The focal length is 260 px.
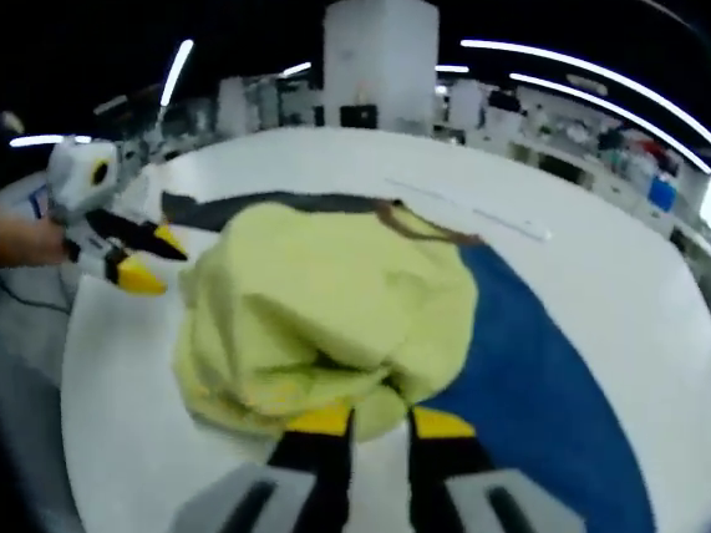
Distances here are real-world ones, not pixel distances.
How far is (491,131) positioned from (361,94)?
1.390 m

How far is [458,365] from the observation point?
13.4cm

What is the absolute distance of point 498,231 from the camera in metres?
0.308

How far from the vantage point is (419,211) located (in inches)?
13.81

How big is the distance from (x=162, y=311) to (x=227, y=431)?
146 millimetres

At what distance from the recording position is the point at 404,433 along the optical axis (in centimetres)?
11.8

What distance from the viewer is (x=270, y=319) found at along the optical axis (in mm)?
116

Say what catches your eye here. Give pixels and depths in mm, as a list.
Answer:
- blue sleeve [552, 400]: 117 mm

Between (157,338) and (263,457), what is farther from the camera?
(157,338)

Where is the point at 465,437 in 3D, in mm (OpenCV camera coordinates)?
(38, 60, 71)

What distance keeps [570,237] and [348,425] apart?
41.5cm

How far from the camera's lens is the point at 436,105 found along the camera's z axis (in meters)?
2.163

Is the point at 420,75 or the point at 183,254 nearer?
the point at 183,254

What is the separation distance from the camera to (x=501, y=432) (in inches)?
4.24

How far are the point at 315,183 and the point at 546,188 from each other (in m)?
0.554

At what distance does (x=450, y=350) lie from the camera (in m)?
0.145

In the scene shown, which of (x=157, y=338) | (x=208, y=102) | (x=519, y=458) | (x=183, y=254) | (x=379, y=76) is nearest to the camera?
(x=519, y=458)

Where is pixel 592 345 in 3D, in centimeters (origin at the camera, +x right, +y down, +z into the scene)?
(20.2, 6.4, 14.8)
